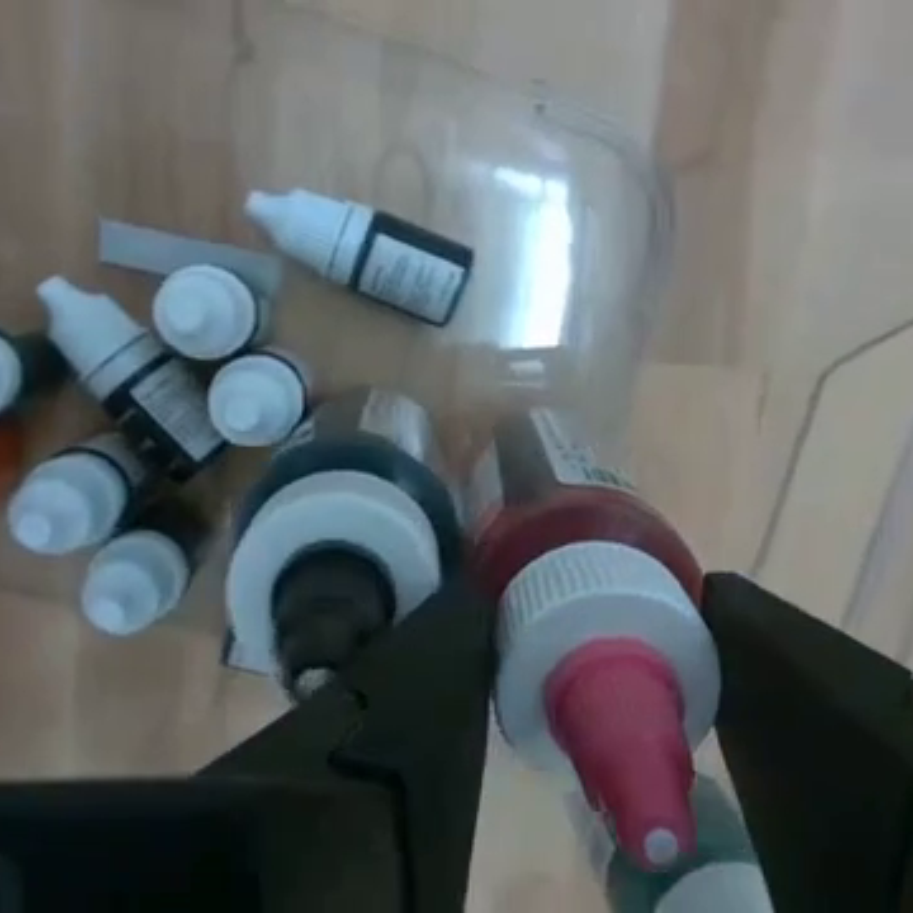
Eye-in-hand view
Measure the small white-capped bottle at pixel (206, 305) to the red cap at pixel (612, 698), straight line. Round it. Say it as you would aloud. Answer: Eleven centimetres
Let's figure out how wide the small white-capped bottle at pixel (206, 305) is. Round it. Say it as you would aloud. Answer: Two centimetres
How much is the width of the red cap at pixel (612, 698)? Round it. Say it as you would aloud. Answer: One centimetre
